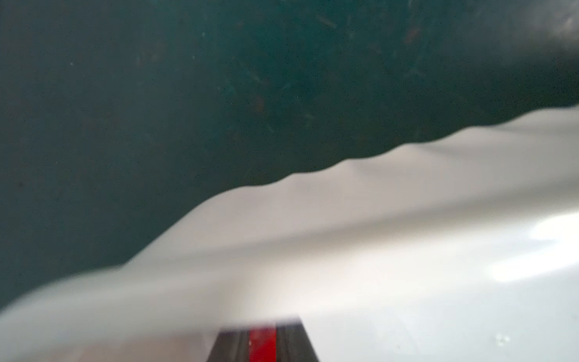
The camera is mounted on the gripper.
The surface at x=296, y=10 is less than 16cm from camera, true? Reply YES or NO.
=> YES
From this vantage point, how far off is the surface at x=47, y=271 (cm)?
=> 10.1cm, roughly.
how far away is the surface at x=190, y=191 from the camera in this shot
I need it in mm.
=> 89mm.
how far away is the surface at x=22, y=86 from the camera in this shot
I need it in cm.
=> Approximately 8.1cm.
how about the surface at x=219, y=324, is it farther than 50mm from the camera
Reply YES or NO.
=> YES
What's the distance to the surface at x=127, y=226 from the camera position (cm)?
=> Somewhere near 9.4cm.
